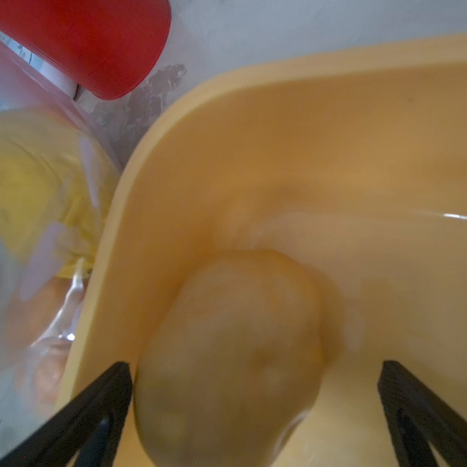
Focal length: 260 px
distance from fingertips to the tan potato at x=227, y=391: 1 cm
